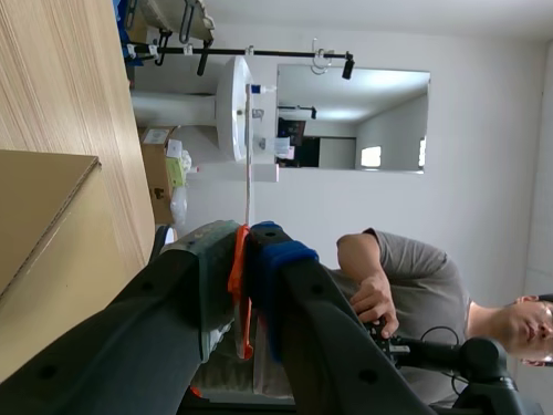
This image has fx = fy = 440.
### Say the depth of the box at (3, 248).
About 13.8 cm.

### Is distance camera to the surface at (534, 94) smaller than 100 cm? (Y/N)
N.

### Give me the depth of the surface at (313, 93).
About 253.6 cm.

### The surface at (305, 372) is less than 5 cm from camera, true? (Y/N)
N.

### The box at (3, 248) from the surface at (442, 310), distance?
About 104.1 cm.

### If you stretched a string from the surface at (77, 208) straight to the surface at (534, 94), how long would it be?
About 281.1 cm.

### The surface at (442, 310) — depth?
About 102.6 cm.

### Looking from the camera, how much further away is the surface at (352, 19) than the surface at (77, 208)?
About 210.9 cm.

